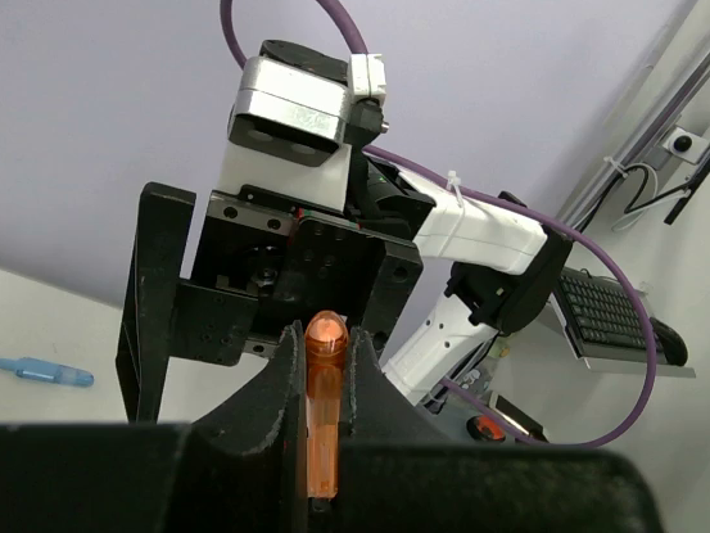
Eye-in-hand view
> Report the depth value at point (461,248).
16.9 in.
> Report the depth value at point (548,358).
41.8 in.
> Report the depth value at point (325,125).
7.7 in.
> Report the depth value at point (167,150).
28.3 in.
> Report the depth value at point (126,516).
1.2 in.
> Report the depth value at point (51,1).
24.3 in.
